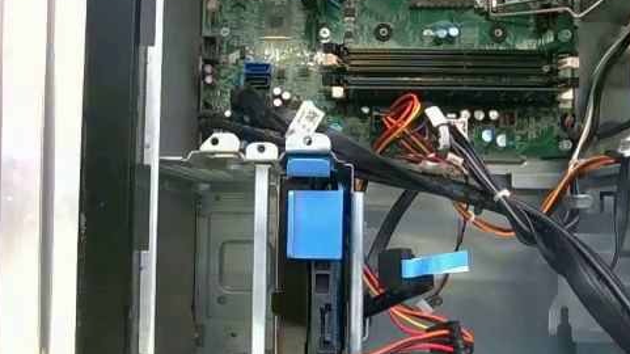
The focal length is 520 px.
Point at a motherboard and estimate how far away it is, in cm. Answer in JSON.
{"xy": [439, 5], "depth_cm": 34.1}
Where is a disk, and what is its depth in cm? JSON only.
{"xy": [315, 223], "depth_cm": 20.0}
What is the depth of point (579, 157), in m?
0.323
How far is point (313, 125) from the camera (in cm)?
26.9
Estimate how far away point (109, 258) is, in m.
0.187
